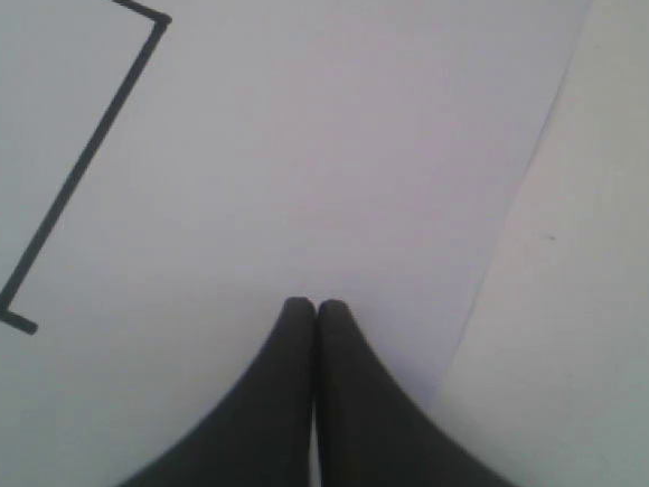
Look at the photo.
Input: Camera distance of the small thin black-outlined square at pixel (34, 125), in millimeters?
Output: Maybe 139 mm.
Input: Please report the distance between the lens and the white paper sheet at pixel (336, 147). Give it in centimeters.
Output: Approximately 14.2 cm.
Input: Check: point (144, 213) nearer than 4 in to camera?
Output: Nope.
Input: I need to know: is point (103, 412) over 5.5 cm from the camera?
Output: Yep.
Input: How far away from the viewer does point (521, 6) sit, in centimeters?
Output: It's 15.2 cm away.
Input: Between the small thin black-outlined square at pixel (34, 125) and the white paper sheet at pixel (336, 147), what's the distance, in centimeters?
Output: About 7.7 cm, straight-line.
